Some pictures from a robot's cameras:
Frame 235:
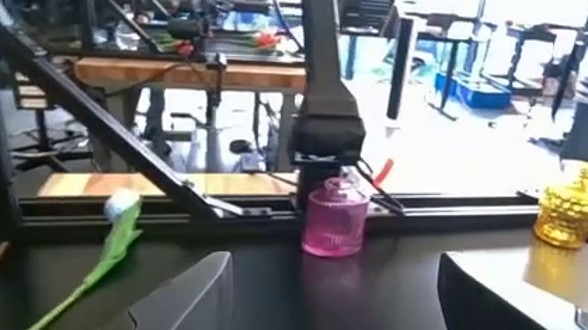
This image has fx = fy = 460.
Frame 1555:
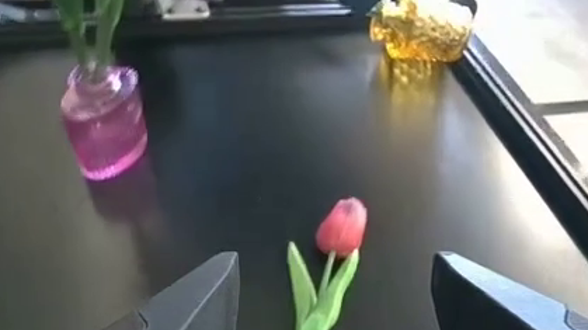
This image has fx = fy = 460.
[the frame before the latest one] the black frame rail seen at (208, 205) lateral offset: 120 millimetres left
